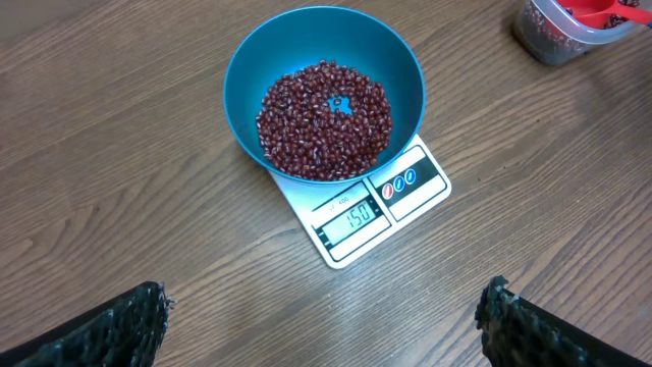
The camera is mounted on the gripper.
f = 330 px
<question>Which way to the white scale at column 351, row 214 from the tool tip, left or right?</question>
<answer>right</answer>
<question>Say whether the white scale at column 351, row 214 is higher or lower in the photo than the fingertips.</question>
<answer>higher</answer>
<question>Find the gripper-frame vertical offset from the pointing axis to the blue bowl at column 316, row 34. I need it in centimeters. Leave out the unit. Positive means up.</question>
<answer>6.2</answer>
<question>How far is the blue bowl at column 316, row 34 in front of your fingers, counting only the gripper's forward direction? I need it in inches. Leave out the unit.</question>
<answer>11.1</answer>
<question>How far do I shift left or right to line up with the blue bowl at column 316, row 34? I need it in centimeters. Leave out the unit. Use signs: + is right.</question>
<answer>-1.1</answer>
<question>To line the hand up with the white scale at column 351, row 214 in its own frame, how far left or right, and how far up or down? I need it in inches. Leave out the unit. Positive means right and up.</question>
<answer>1.0, -3.9</answer>
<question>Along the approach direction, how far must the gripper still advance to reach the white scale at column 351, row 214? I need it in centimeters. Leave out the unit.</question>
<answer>21.3</answer>
